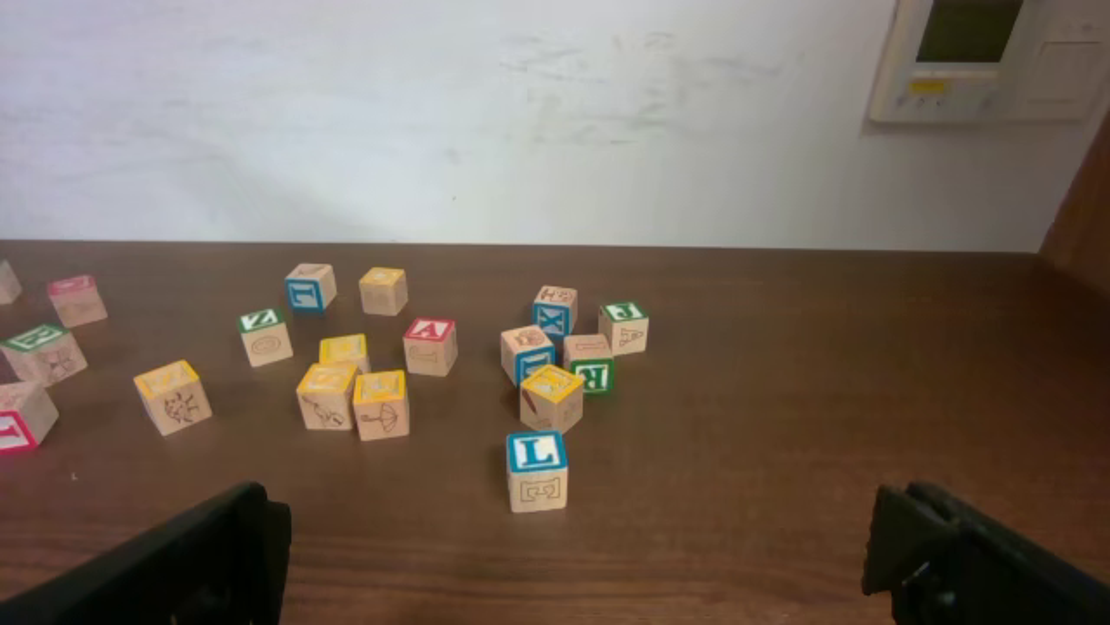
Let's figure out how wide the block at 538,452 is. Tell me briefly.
About 3.1 cm across.
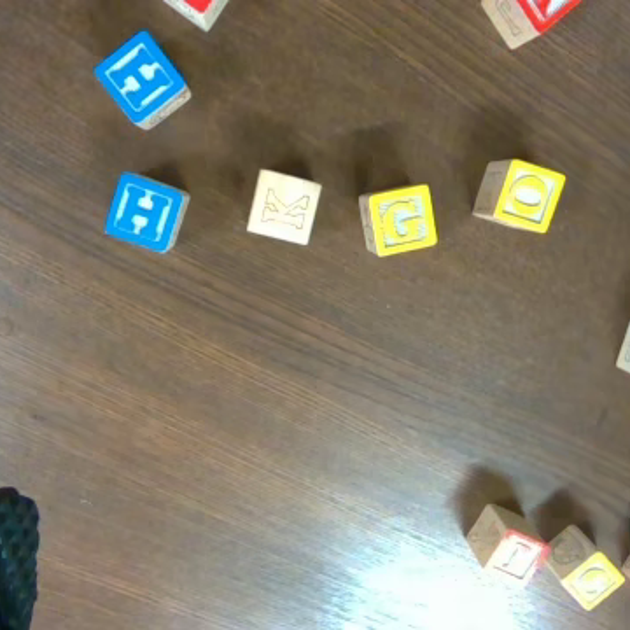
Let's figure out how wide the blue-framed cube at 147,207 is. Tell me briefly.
About 3.3 cm across.
